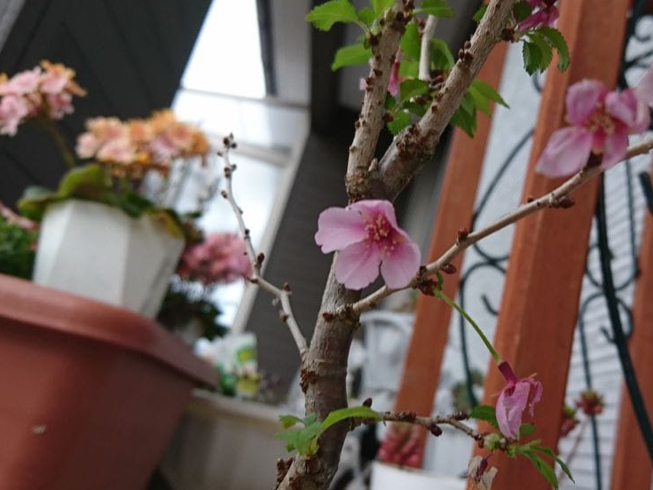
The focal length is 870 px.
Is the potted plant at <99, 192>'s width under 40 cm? Yes
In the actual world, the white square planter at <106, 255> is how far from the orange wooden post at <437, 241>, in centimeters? That's roughly 34.6 cm.
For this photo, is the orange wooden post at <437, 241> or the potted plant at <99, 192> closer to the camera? The potted plant is closer to the camera.
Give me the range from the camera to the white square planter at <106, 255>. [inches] Looks like 29.5 in.
